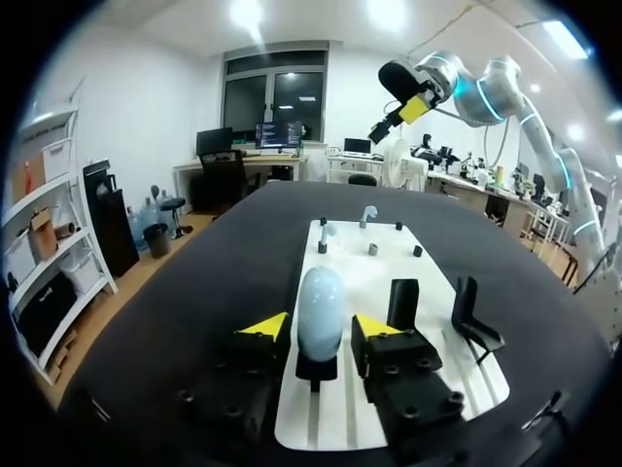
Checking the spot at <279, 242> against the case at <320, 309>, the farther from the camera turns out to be the spot at <279, 242>.
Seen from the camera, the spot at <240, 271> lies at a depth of 20.7 centimetres.
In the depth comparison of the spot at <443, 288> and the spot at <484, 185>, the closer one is the spot at <443, 288>.
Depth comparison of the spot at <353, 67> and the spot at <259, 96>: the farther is the spot at <259, 96>.
